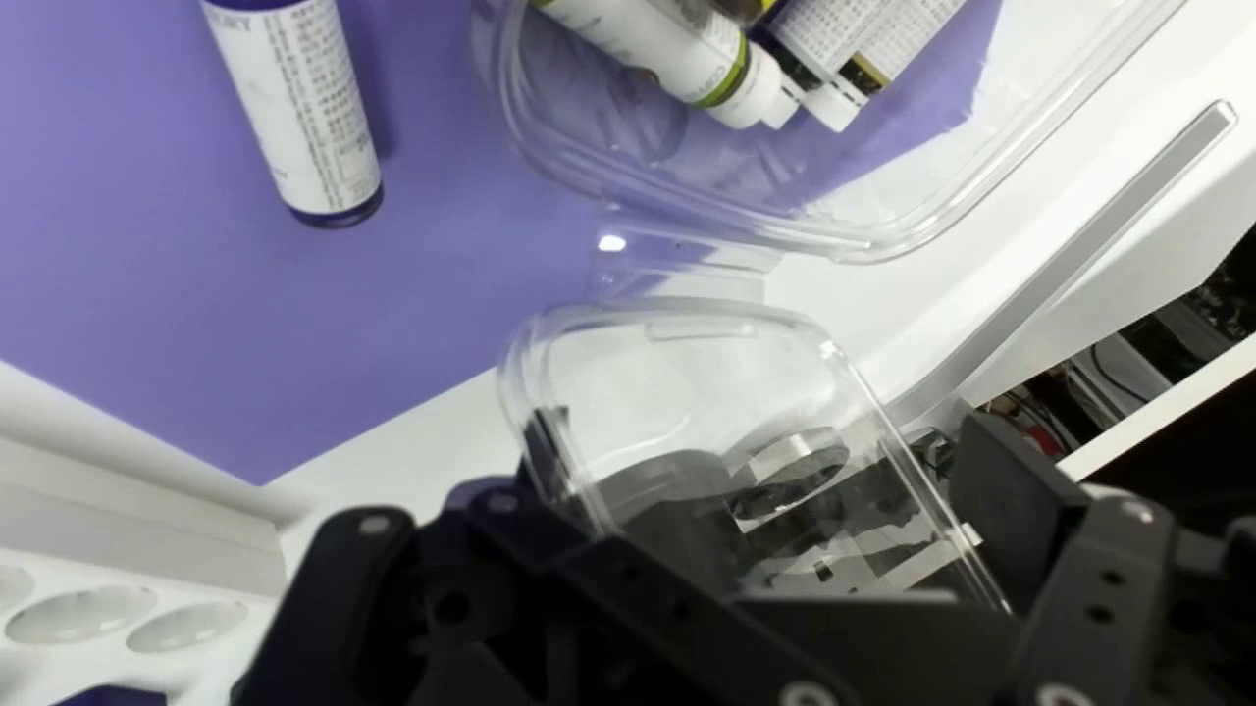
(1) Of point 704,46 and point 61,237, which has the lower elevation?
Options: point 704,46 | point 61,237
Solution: point 61,237
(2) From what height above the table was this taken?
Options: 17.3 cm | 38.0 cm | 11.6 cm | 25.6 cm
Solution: 17.3 cm
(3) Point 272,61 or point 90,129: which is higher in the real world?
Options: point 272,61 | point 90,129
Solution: point 272,61
